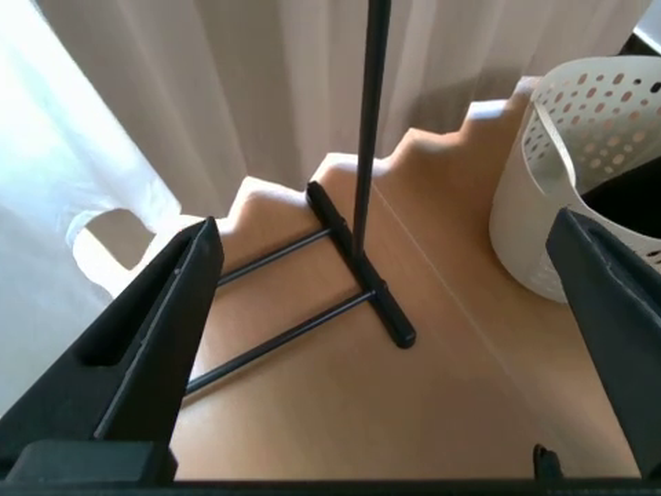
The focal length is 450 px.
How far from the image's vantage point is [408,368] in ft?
2.77

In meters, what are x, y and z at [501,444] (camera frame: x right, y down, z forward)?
(0.306, 0.350, 0.777)

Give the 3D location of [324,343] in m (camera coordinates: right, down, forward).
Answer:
(-0.011, 0.186, 0.873)

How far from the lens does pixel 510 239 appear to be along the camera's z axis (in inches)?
32.62

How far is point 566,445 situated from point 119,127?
33.51 inches

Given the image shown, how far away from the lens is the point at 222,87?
0.77 metres

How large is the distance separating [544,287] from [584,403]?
225mm

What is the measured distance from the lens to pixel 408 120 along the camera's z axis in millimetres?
1045

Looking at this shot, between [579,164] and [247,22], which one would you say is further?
[579,164]

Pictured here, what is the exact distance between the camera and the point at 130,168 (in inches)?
19.38

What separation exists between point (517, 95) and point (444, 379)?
0.82 meters

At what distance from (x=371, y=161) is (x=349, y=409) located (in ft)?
1.49

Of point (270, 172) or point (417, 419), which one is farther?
point (270, 172)

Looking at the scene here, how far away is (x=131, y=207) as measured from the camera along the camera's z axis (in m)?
0.53

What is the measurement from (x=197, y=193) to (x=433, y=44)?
0.55m

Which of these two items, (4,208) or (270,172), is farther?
(270,172)

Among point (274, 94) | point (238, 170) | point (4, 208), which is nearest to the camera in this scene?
point (4, 208)

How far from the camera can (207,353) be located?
86.2 cm

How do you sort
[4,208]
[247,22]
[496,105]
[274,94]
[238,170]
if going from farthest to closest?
[496,105] → [238,170] → [274,94] → [247,22] → [4,208]

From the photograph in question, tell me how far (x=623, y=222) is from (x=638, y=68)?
0.28 metres

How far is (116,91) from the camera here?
2.019 feet

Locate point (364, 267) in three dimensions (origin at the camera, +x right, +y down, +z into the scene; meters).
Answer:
(0.070, 0.041, 0.913)

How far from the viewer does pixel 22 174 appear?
17.49 inches
